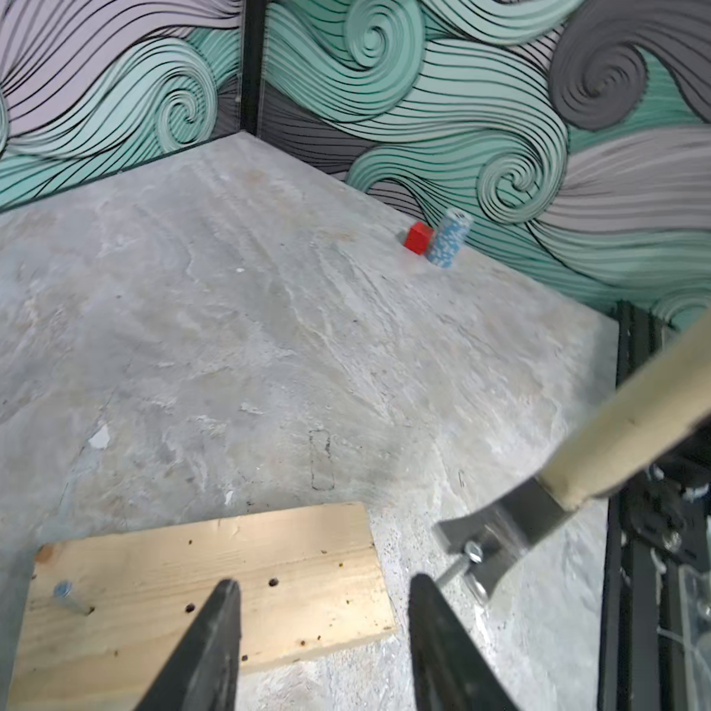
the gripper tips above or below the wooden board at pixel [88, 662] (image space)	Above
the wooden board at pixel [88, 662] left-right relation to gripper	Left
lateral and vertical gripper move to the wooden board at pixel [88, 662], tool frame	Left by 121 millimeters, then down by 133 millimeters
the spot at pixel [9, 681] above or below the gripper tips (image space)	Below
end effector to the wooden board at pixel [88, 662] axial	55 millimeters
